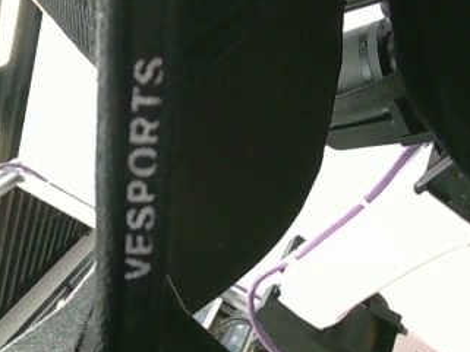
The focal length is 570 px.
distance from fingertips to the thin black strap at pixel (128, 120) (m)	0.09
